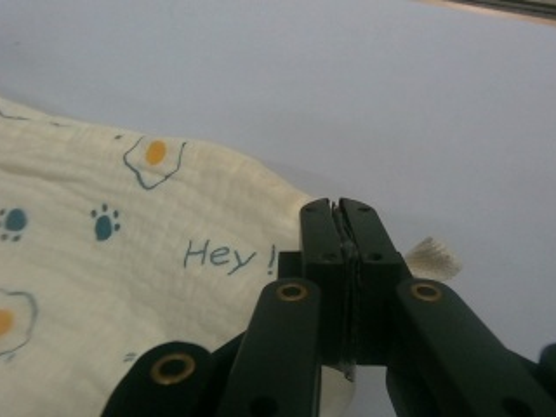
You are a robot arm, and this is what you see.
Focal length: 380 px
Quick one: depth of point (0, 178)? No need to be exact. Spell it out. eight inches
Where in the image can you see the cloth? (91, 252)
Point (417, 310) vs point (155, 129): is the first one farther from the camera? Reply YES or NO. NO
